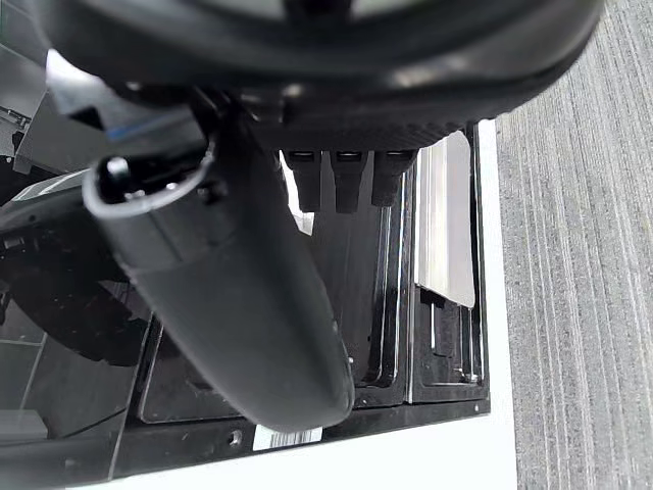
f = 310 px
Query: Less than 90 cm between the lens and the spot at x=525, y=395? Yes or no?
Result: Yes.
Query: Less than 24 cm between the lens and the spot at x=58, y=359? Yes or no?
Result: Yes.
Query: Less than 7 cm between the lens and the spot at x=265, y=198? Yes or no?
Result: Yes.
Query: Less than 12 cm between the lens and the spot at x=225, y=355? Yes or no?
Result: Yes.
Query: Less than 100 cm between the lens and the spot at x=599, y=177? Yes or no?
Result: Yes.
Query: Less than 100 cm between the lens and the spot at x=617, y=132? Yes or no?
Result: Yes.
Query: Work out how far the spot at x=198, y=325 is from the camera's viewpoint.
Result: Around 5.5 cm.
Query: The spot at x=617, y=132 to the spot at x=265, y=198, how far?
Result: Around 79.5 cm.
